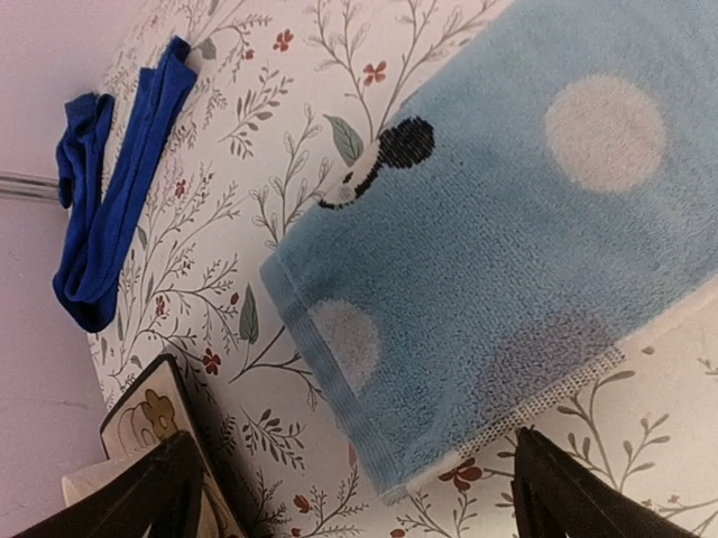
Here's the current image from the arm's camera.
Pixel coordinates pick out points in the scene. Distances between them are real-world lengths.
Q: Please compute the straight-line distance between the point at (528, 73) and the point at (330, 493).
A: About 21.3 centimetres.
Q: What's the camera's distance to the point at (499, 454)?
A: About 13.1 centimetres.
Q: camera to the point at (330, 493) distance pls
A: About 17.4 centimetres.
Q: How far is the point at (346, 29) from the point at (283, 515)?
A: About 28.0 centimetres.
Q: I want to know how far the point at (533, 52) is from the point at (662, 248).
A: About 8.6 centimetres.
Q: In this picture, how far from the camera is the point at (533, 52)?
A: About 12.1 centimetres.
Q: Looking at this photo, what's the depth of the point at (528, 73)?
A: About 12.2 centimetres.
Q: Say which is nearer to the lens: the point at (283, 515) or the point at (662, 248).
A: The point at (662, 248).
